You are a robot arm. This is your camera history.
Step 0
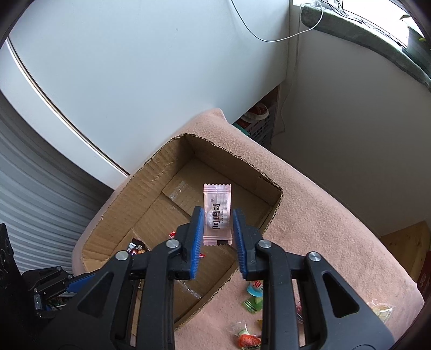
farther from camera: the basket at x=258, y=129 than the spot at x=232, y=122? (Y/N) Y.
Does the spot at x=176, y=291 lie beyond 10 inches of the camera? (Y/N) N.
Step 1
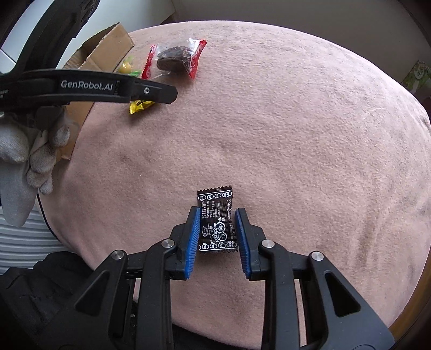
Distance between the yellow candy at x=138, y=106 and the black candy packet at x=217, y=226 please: 5.8 inches.
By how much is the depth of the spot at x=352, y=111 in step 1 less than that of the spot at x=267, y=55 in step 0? 10.0 inches.
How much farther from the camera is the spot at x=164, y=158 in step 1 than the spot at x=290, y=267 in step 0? 3.2 inches.
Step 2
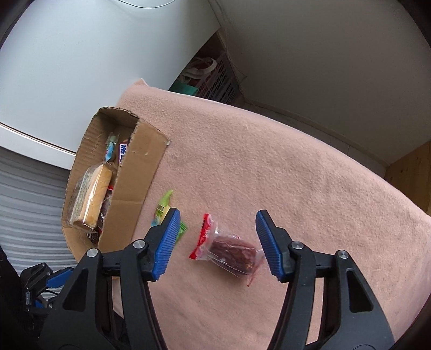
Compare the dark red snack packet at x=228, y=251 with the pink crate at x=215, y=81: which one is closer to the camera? The dark red snack packet.
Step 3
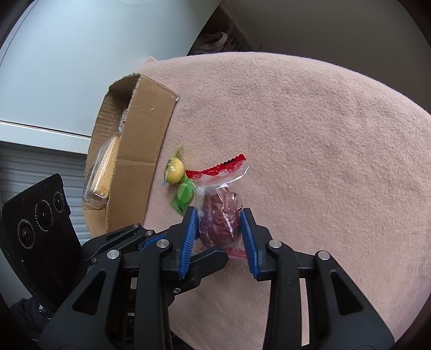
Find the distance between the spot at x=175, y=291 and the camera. 3.0 inches.
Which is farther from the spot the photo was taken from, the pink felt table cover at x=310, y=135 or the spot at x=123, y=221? The spot at x=123, y=221.
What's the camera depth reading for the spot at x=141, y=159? 7.4 inches.
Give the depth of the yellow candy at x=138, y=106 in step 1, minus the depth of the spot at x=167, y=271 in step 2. -1.0 inches.
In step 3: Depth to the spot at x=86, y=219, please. 9.4 inches.
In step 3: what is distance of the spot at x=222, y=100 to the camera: 6.4 inches.
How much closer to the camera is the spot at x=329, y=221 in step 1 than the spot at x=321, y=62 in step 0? 10.4 inches.
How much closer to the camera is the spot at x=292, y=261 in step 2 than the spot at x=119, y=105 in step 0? 5.5 inches.
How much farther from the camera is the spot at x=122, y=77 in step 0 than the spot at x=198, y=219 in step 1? 3.0 inches.
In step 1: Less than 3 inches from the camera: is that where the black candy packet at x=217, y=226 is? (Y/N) N.
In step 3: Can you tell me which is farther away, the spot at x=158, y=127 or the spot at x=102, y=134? The spot at x=102, y=134.
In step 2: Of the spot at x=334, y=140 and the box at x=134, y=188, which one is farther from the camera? The spot at x=334, y=140.
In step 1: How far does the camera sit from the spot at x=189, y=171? 5.4 inches.
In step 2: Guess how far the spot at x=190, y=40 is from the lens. 16.2 inches.
